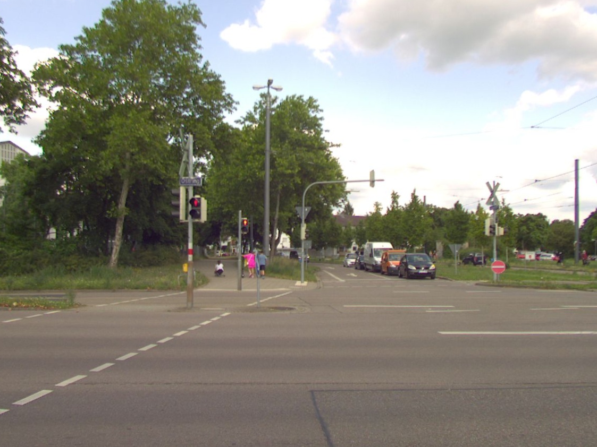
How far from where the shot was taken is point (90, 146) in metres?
28.4

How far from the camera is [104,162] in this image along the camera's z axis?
2774 cm

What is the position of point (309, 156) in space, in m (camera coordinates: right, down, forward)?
(0.71, -4.56, 37.47)

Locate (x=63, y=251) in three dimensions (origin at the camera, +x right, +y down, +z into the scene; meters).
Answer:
(-13.53, 1.56, 29.44)

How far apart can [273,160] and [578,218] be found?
126 ft

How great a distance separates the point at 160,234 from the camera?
37.9m

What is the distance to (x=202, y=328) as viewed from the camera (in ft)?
32.4

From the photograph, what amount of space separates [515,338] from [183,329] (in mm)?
5811

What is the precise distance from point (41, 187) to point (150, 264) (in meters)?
8.14

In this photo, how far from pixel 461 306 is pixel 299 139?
81.7 feet

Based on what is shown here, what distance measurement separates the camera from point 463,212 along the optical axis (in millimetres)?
61914

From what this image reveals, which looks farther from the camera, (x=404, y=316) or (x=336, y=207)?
(x=336, y=207)

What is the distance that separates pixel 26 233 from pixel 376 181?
22.7 metres

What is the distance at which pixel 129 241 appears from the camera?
3349 centimetres

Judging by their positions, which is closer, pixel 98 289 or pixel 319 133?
pixel 98 289

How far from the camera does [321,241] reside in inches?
3142

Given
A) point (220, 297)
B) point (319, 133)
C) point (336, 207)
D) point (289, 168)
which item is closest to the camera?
point (220, 297)

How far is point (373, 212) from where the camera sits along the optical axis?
200 ft

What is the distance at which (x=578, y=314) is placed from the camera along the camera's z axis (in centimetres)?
1283

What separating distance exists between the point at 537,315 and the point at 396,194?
42.1 m

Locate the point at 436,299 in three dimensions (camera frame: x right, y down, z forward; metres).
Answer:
(4.49, 2.42, 17.85)

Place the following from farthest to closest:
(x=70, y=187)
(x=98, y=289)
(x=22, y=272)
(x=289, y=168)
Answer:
(x=289, y=168) > (x=70, y=187) > (x=22, y=272) > (x=98, y=289)
